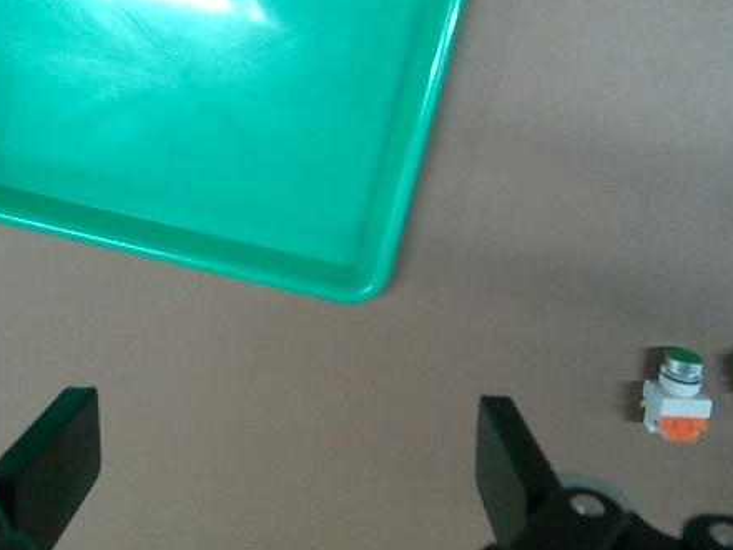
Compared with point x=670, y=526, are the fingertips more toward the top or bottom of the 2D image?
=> The fingertips are nearer the top of the 2D image than point x=670, y=526.
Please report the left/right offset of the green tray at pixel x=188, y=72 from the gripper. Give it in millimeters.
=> Around 89 mm to the left.
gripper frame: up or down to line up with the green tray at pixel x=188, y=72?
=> It's up.
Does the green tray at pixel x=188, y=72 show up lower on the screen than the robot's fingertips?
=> No.
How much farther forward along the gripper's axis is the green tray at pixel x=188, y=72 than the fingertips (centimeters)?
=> That'd be 29.8 cm.
